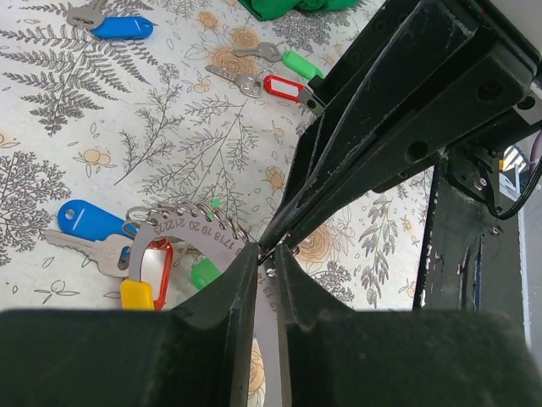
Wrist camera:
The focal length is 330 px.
Cropping steadily from the left border, which object starts losing pixels first: the red-tagged key seen at (279, 86) or the blue-tagged key seen at (136, 27)? The blue-tagged key.
If you edit the photo so the blue-tagged key seen at (136, 27) and the green tag seen at (292, 59) trade places, would the blue-tagged key seen at (136, 27) then be on the right or left of the green tag seen at (292, 59)? Right.
